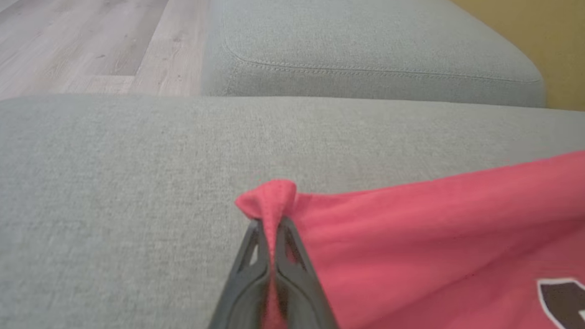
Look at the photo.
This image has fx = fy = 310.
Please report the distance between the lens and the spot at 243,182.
About 178 mm

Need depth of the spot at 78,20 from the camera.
About 1326 mm

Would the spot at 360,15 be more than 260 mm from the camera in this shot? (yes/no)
Yes

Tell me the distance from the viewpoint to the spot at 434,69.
About 466 mm

